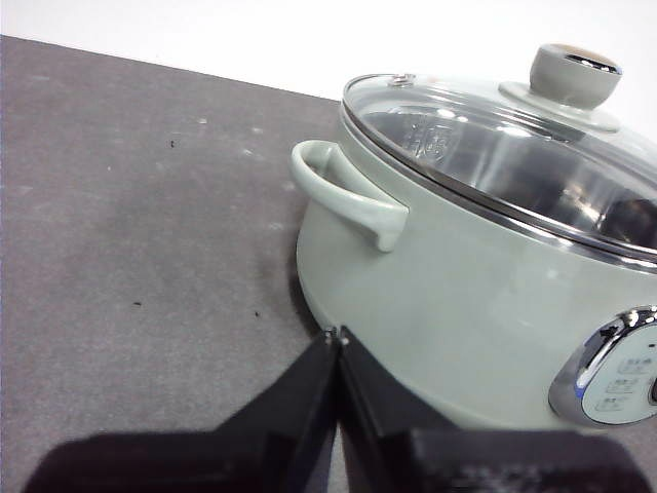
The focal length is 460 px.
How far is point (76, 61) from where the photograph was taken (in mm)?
626

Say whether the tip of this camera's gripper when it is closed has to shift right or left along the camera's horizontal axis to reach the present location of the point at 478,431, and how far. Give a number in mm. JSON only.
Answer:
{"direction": "right", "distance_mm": 17}

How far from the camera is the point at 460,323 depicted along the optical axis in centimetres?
21.6

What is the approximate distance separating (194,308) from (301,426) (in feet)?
0.780

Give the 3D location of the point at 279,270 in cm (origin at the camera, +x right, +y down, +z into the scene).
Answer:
(-4.3, 1.8, 35.6)

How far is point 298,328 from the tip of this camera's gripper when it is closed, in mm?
180

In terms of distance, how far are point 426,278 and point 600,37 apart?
0.817 metres

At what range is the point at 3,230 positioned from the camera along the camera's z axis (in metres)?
0.318

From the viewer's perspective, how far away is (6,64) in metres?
0.559

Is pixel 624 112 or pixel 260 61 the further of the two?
pixel 624 112

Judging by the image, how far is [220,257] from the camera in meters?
0.351

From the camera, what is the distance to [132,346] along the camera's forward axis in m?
0.265

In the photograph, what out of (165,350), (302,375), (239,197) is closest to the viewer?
(302,375)

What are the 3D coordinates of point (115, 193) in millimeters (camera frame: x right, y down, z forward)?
(-183, -44, 388)

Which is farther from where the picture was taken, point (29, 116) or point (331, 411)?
point (29, 116)

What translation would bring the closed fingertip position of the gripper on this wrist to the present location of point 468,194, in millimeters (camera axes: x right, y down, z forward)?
(57, -49, 66)

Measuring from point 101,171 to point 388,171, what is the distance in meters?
0.302

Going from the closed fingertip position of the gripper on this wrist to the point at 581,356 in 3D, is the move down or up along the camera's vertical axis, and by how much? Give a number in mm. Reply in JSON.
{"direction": "down", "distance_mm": 21}

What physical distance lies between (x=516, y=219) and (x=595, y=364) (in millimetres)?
75

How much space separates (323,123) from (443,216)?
486mm

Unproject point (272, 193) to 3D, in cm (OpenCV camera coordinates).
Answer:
(-6.2, -5.2, 45.3)

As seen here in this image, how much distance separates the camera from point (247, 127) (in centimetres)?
57.8

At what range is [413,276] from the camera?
223mm

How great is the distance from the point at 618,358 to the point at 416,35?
68.1 cm

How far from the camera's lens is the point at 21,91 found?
0.504 m

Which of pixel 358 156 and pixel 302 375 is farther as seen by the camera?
pixel 358 156

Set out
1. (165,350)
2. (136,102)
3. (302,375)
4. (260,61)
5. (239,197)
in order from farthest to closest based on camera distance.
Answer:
(260,61)
(136,102)
(239,197)
(165,350)
(302,375)
